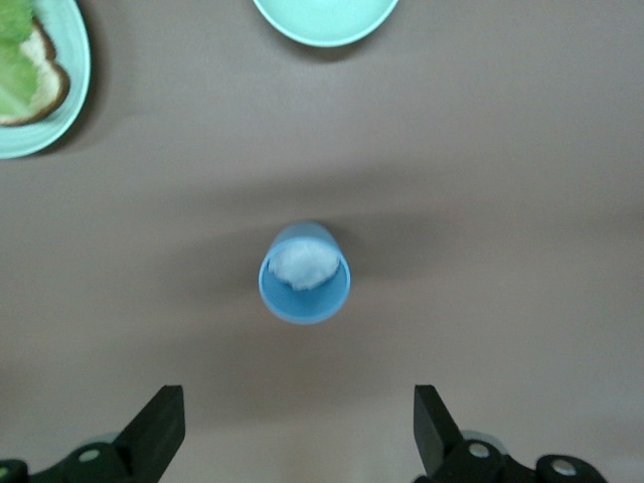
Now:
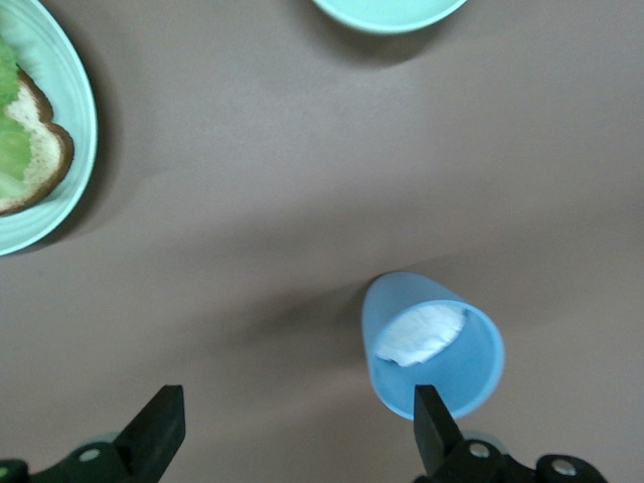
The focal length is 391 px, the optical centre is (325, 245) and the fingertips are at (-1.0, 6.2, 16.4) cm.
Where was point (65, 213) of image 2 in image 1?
[58, 135]
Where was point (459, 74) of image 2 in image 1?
[374, 79]
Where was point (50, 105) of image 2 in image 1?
[54, 47]
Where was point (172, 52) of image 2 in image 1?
[155, 22]
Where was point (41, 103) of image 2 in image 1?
[48, 45]
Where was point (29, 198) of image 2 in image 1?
[31, 118]
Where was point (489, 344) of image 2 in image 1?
[344, 283]
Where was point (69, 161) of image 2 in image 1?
[65, 94]
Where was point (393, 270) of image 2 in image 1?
[307, 221]
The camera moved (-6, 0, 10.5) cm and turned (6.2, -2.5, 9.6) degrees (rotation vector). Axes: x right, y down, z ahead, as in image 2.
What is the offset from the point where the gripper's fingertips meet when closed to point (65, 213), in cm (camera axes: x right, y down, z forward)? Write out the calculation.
In image 1: (58, 135)
Lens distortion: small, but there's too little parallax to triangulate reliably
Depth ≈ 27.6 cm
Right of the camera ≈ -18.5 cm
Down from the camera ≈ -2.3 cm
Offset = (right, down, depth) − fingertips = (-18.5, -2.3, 27.6) − (-1.0, 6.2, 16.4) = (-17.5, -8.5, 11.2) cm
Would closing now pinch that exact spot? no
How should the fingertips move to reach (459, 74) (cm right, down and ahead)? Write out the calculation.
In image 1: (374, 79)
Lens distortion: small
Corrected for the turn = (374, 79) rotated by (-6.2, 2.5, -9.6) degrees = (365, 119)
Parallax in x = 365 − 459 = -94 px
Pixels from centre = 365 − 325 = 40 px
Depth = (focal length × move right − pixels from centre × move ahead) / parallax = (391 × (-6) − 40 × 10.5) / (-94) = (-2346 − 420) / (-94) = -2766 / (-94) = 29.4 cm
Right of the camera = (x − centre x) × depth / focal length = (459 − 325) × 29.4 / 391 = 10.1 cm
Down from the camera = (y − centre y) × depth / focal length = (74 − 245) × 29.4 / 391 = -12.9 cm
Offset = (right, down, depth) − fingertips = (10.1, -12.9, 29.4) − (-1.0, 6.2, 16.4) = (11.1, -19.1, 13.0) cm
Would closing now pinch that exact spot? no
